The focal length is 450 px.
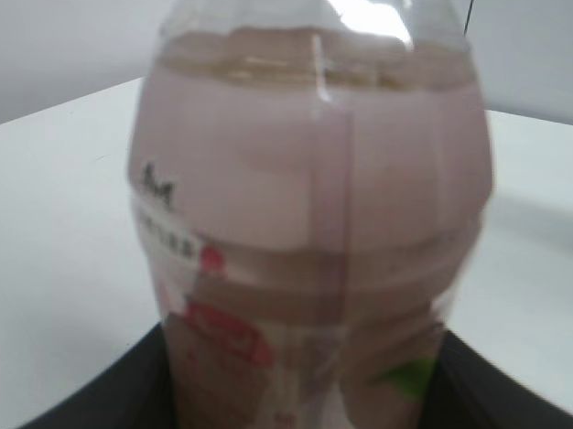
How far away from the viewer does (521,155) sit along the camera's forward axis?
0.38 m

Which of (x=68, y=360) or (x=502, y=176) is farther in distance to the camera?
(x=502, y=176)

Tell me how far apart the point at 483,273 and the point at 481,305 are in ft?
0.09

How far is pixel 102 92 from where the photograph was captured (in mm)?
488

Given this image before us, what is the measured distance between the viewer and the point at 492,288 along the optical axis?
262mm

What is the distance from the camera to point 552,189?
339 mm

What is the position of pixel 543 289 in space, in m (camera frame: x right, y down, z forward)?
(0.147, 0.043, 0.259)

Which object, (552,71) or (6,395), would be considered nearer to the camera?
(6,395)

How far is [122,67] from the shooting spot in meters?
0.53

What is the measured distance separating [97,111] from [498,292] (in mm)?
392

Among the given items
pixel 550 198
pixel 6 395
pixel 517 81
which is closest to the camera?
pixel 6 395

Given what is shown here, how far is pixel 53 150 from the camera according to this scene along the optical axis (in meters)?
0.38

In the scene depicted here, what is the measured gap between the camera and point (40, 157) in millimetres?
371

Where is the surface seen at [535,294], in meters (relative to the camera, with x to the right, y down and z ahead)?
(0.141, 0.045, 0.257)

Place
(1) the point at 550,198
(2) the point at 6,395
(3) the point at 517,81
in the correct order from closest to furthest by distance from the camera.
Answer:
(2) the point at 6,395, (1) the point at 550,198, (3) the point at 517,81

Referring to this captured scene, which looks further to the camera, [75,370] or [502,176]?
[502,176]

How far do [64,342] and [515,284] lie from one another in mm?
246

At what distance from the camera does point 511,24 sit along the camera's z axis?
16.68 inches

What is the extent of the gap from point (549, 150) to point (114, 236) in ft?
1.17

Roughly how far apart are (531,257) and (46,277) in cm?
29.0

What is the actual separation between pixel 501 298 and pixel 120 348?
205 millimetres

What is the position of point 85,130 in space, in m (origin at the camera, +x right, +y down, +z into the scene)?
(-0.184, -0.077, 0.413)

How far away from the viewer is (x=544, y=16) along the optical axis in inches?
15.86
